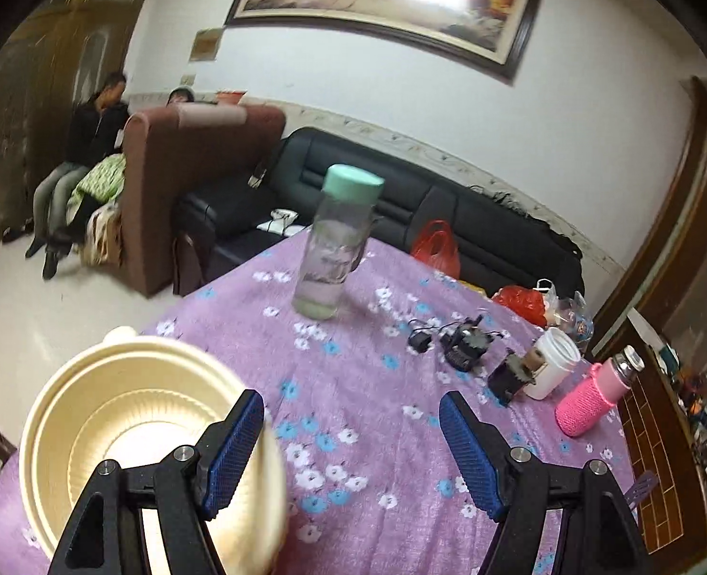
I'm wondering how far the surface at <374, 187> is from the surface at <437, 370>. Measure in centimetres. About 27.0 cm.
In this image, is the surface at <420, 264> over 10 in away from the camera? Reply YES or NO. YES.
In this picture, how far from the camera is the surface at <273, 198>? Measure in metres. About 1.446 m.
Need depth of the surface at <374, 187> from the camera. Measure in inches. About 12.7 in.
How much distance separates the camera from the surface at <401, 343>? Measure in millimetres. About 435 mm.
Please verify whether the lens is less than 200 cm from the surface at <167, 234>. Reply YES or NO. YES.
